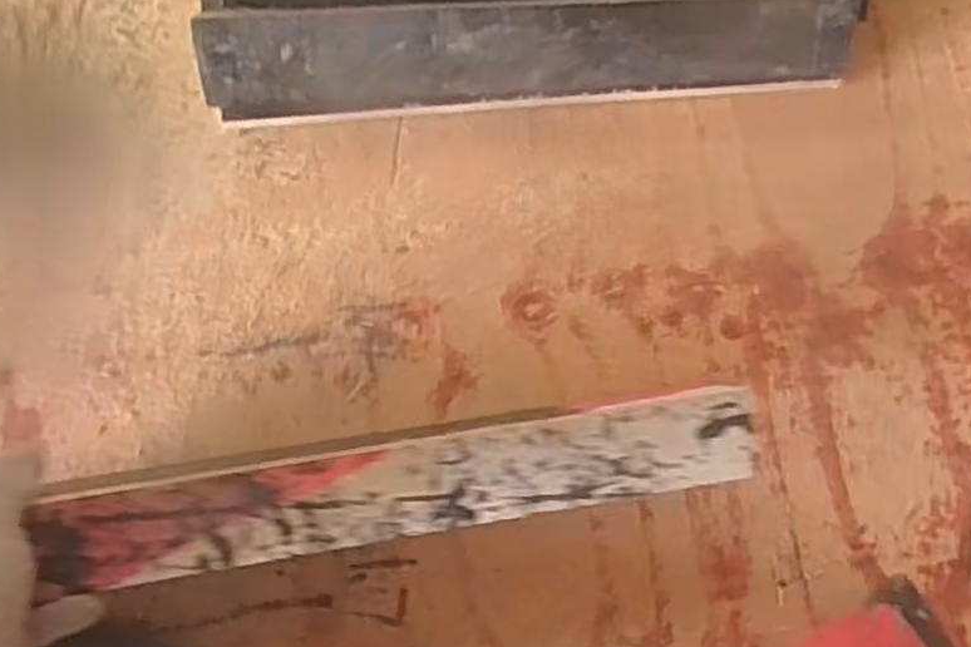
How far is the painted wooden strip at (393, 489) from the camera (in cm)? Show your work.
Opposite edges: (30, 544), (756, 438)
Physical size ≈ 36.8 cm
Apparent size = √((756 - 30)² + (544 - 438)²) = 734 px
Focal length ≈ 870 px
Distance = focal length · physical size / apparent size = 870 · 36.8 / 734 = 43.6 cm
